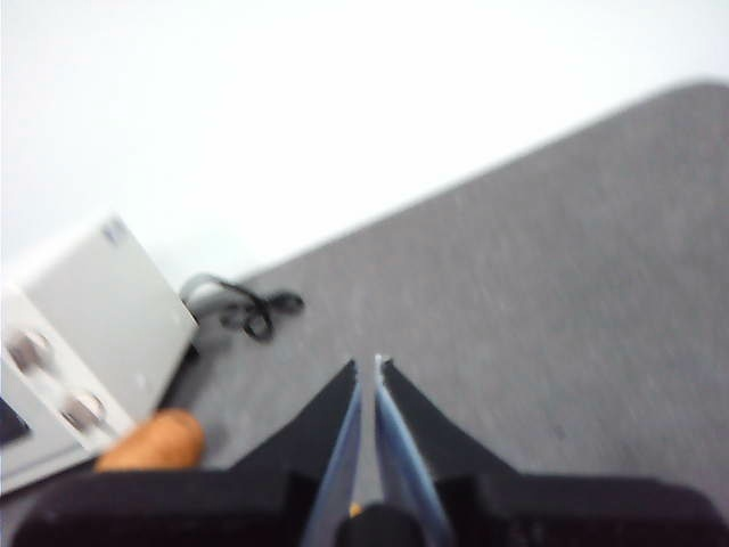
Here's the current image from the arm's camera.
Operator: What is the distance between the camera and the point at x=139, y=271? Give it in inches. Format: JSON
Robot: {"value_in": 23.8}
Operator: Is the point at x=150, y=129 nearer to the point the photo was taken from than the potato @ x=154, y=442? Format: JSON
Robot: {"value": false}
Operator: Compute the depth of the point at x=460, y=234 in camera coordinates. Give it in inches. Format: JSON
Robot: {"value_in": 25.6}
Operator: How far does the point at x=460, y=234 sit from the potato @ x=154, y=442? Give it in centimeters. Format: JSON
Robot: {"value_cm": 41.3}
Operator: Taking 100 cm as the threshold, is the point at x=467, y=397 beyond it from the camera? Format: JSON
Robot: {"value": false}
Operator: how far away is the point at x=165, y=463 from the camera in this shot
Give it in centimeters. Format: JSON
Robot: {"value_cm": 43.7}
